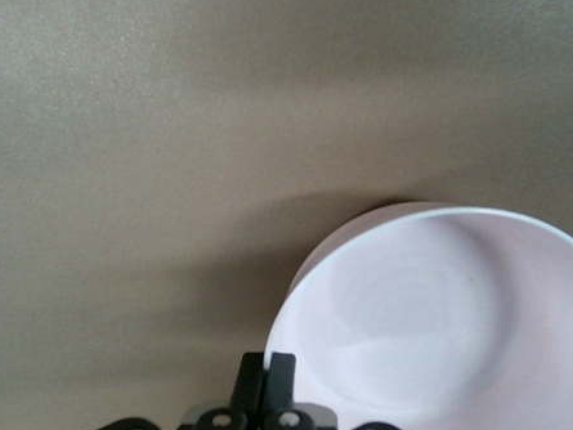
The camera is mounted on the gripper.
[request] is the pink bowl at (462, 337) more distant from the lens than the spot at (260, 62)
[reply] Yep
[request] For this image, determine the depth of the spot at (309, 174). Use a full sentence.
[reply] From where the picture was taken, the spot at (309, 174) is about 0.174 m away.
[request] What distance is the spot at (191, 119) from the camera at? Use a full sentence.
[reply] The spot at (191, 119) has a depth from the camera of 0.167 m.
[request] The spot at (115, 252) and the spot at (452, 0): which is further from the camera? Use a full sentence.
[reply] Measured from the camera, the farther of the spot at (115, 252) and the spot at (452, 0) is the spot at (115, 252).
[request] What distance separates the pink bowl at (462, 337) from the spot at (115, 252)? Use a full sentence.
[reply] In the real scene, the pink bowl at (462, 337) and the spot at (115, 252) are separated by 0.137 m, point to point.
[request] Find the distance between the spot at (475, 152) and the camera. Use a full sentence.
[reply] Along the camera's viewing axis, the spot at (475, 152) is 0.172 m out.
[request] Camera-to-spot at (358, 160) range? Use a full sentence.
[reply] By my estimate, the spot at (358, 160) is 0.173 m from the camera.
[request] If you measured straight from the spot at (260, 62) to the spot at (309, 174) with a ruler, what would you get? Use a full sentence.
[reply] Measured in 3D, the distance from the spot at (260, 62) to the spot at (309, 174) is 0.041 m.
